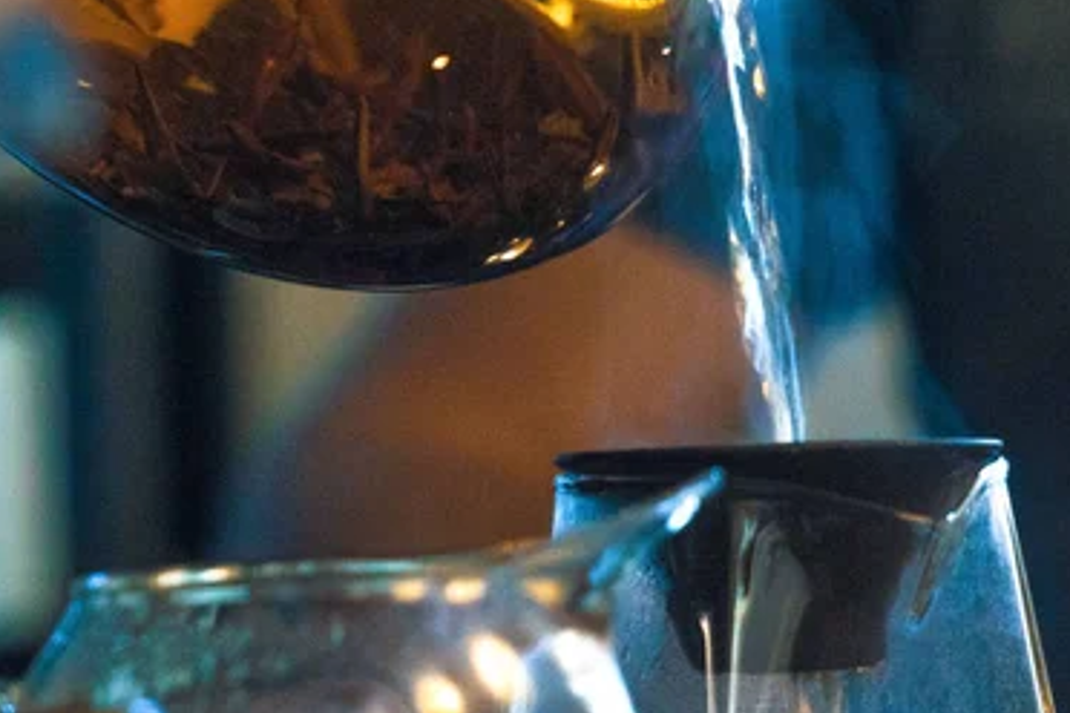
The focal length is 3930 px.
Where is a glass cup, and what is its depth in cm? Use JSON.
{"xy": [826, 602], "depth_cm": 57.3}
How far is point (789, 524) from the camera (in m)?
0.56
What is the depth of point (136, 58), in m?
0.63
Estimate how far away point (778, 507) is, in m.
0.57
